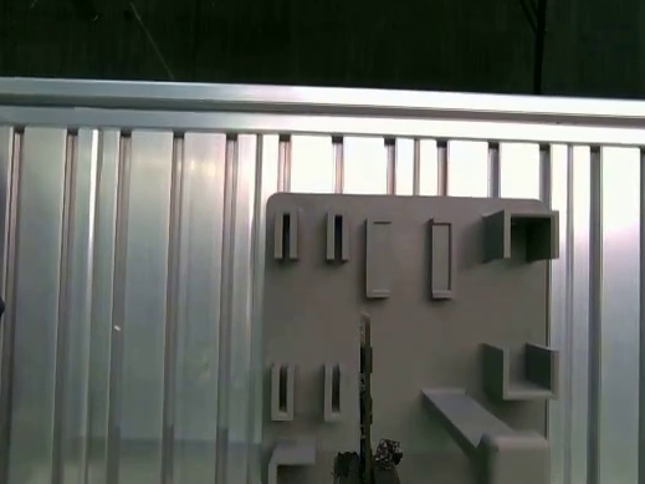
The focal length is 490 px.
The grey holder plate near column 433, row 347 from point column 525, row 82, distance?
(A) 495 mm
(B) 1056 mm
B

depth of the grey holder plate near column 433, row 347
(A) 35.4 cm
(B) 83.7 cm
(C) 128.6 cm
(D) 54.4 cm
A

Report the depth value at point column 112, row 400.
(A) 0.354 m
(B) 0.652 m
A

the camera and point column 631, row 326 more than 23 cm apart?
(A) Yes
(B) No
A

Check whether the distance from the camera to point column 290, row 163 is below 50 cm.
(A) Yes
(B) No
A

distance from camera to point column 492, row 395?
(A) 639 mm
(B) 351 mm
B

